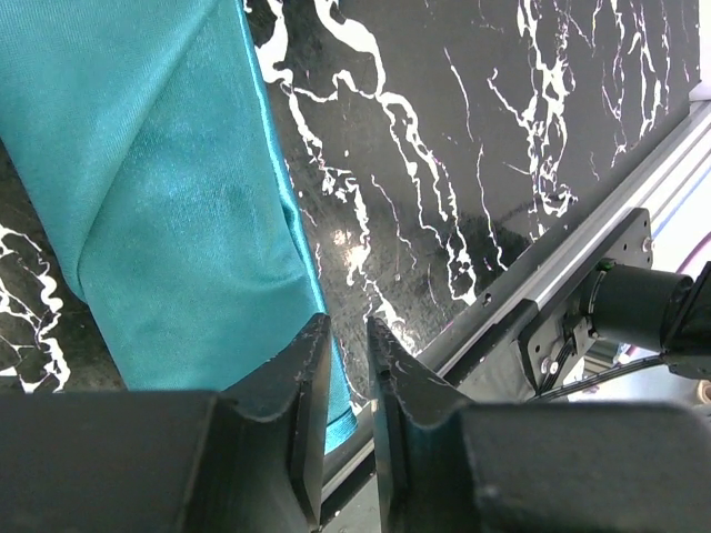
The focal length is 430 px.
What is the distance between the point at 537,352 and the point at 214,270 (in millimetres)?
255

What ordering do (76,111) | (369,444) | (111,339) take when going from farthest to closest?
1. (369,444)
2. (111,339)
3. (76,111)

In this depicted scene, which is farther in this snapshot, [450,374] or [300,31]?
[450,374]

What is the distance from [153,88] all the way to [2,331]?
9.6 centimetres

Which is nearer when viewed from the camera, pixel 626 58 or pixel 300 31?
pixel 300 31

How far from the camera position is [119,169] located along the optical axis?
139 mm

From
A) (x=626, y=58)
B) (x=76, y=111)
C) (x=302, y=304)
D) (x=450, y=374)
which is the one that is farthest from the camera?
(x=626, y=58)

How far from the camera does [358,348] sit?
0.235m

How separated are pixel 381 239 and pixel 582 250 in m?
0.216

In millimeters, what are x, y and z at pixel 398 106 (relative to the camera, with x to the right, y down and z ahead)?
(21, -85, 222)

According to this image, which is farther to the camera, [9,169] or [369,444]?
[369,444]

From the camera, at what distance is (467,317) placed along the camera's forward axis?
0.304m

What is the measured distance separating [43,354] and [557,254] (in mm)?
355

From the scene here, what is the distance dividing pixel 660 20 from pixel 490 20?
0.739 ft

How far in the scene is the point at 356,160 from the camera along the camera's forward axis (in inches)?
8.41

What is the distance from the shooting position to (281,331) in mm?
179

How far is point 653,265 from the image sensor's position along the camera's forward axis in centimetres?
45.0

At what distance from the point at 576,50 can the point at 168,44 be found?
11.32 inches

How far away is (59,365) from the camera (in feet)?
0.508

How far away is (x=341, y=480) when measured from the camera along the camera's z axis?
9.90 inches

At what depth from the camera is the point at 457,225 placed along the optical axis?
26.4 cm

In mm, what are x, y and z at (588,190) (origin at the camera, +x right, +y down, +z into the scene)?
(187, -65, 347)

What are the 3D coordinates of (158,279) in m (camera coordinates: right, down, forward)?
(-0.072, 0.003, 0.157)
